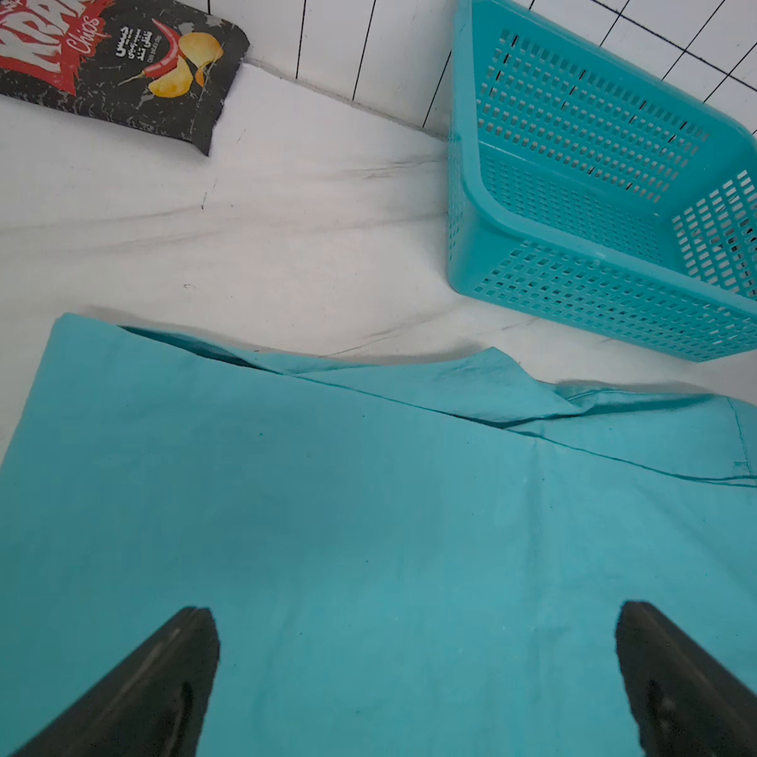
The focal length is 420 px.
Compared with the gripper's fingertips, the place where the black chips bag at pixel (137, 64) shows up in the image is higher.
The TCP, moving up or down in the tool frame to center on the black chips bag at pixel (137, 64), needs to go 14.0 cm up.
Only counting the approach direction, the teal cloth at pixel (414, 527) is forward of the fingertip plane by 11.9 cm.
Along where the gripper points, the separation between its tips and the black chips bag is 31.8 cm.
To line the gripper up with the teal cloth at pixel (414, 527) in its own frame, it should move 1.1 cm right and 9.4 cm down.
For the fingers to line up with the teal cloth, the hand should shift 1.1 cm right.
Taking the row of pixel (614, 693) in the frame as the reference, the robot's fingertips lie above it.
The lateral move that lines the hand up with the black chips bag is 19.3 cm left.
